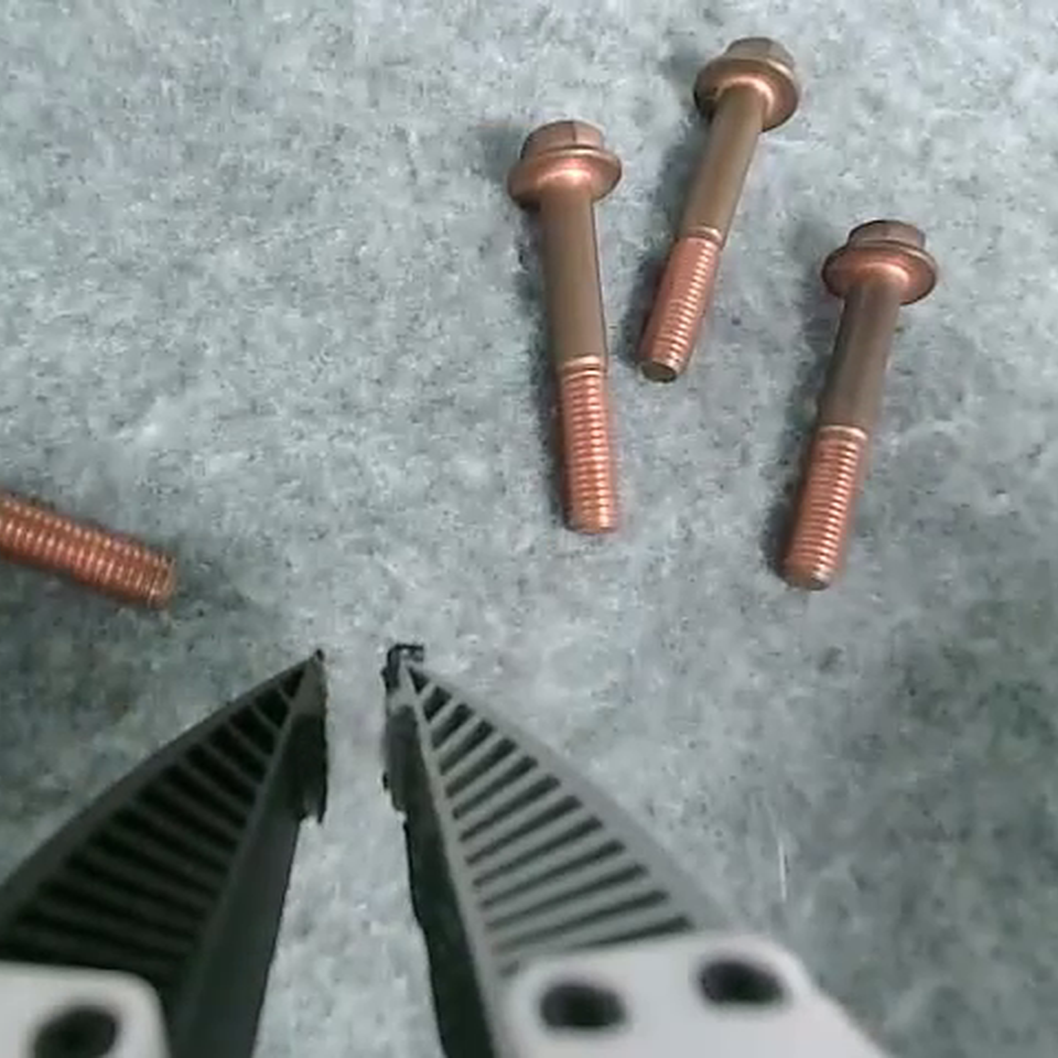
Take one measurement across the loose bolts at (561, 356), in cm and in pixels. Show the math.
True size: about 7.1 cm
Endpoints: (560, 503), (565, 122)
Size in the image = sqrt((565 - 560)^2 + (503 - 122)^2) = 381 px
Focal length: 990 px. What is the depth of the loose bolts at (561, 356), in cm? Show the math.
Distance = focal length * true size / size in the image = 990 * 7.1 / 381 = 18.4 cm
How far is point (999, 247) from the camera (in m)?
0.21
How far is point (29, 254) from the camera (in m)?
0.16
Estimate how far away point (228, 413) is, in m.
0.16
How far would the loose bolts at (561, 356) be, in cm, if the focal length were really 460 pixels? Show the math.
Distance = focal length * true size / size in the image = 460 * 7.1 / 381 = 8.6 cm
